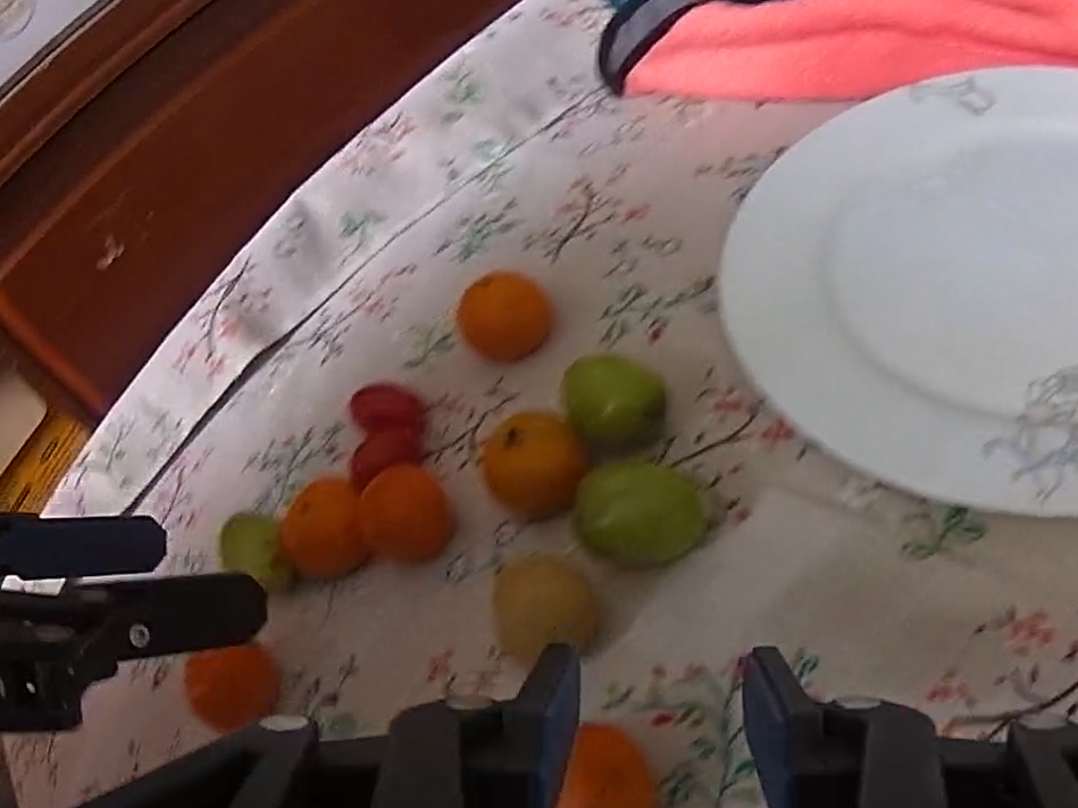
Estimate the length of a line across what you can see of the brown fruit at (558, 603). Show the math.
True size ≈ 2.8 cm
Opposite edges: (492, 618), (599, 595)
Size in pixels = sqrt((599 - 492)^2 + (618 - 595)^2) = 109 px
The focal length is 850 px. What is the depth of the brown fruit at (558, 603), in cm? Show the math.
Depth = focal length * true size / size in pixels = 850 * 2.8 / 109 = 21.8 cm
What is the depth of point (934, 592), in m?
0.19
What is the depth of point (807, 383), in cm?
23.0
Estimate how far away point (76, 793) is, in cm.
24.9
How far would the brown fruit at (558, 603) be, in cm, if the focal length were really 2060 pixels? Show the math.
Depth = focal length * true size / size in pixels = 2060 * 2.8 / 109 = 52.9 cm
